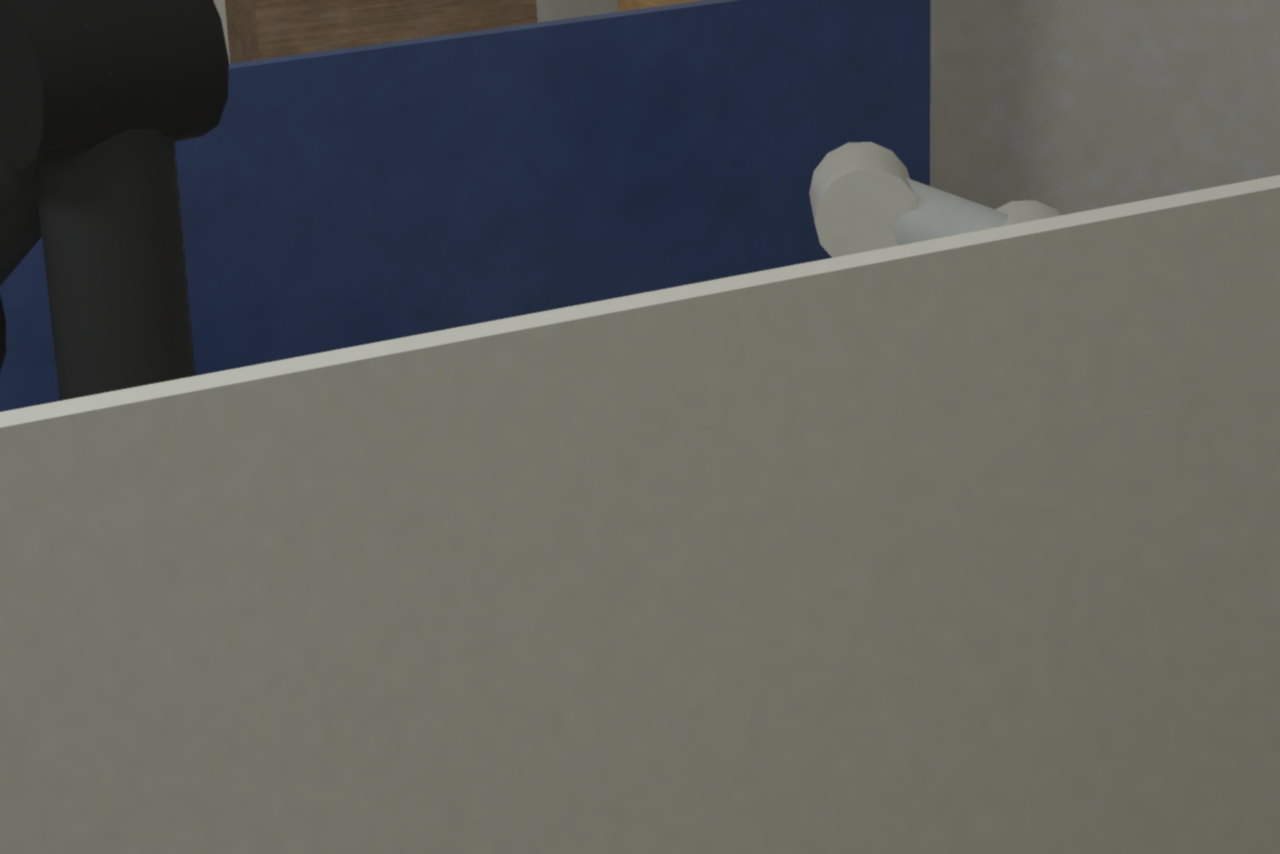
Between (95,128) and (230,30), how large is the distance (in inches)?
124.12

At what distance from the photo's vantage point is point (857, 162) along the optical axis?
2.122 meters

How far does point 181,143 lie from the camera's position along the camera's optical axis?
2217 mm

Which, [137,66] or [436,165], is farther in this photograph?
[436,165]

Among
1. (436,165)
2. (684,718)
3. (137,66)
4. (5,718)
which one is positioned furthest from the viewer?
(436,165)

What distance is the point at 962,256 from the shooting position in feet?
4.368

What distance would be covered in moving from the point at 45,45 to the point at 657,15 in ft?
3.453

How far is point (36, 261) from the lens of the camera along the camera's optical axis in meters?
2.188

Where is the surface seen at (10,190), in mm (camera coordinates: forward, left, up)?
(1504, 357, 134)

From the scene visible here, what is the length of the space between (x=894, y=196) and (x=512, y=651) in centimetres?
92.2

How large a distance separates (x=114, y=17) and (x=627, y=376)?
1.264ft

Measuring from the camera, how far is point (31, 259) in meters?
2.185

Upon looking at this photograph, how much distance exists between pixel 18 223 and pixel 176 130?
0.388ft

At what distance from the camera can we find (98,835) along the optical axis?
3.925 feet

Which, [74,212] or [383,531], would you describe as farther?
[74,212]

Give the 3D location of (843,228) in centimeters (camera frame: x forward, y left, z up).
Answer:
(211.6, -16.2, 15.8)

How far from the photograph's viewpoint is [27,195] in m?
1.506

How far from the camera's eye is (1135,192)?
5668 millimetres

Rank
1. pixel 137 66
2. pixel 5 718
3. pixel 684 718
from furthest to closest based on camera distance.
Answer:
pixel 137 66, pixel 684 718, pixel 5 718

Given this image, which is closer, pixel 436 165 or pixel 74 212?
pixel 74 212

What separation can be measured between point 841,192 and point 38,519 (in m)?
1.077

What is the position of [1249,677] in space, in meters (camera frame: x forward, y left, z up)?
(1.511, -0.348, -0.143)

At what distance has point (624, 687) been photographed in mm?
1309
